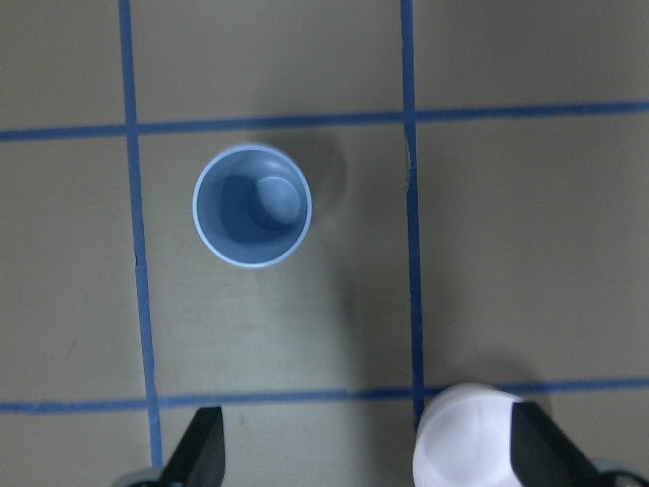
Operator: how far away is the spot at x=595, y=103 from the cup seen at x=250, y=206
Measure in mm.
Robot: About 293 mm.
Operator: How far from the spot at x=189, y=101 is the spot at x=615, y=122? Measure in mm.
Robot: About 350 mm.
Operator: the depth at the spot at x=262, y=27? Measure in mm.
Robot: About 382 mm.
